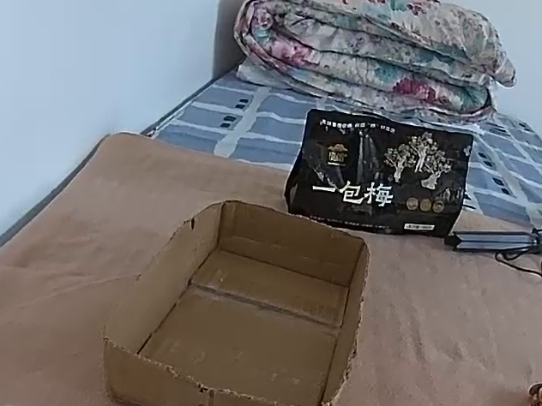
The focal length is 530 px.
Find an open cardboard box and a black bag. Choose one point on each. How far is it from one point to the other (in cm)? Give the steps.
Open cardboard box: pixel (239, 325), depth ≈ 48.8 cm
Black bag: pixel (381, 182), depth ≈ 67.4 cm
Difference across the image ≈ 24.1 cm
Depth difference = 67.4 - 48.8 = 18.6 cm
Straight-line distance = √(difference across the image² + depth difference²) = √(24.1² + 18.6²) = 30.4 cm
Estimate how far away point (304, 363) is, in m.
0.456
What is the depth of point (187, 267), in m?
0.519
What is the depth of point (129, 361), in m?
0.352
